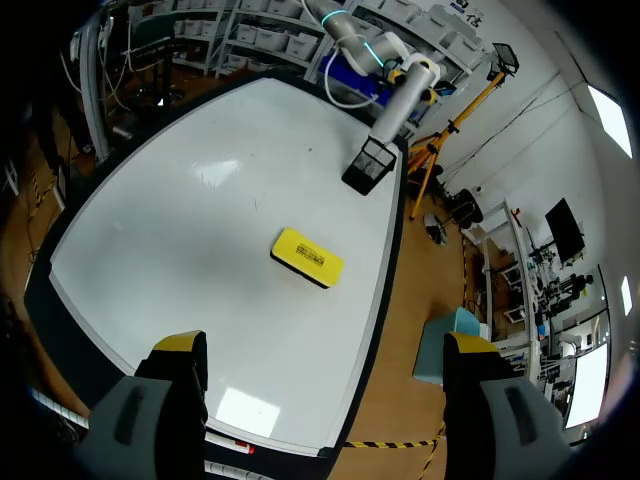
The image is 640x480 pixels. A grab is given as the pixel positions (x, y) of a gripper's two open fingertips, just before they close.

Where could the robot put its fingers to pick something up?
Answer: [[288, 282], [309, 237]]

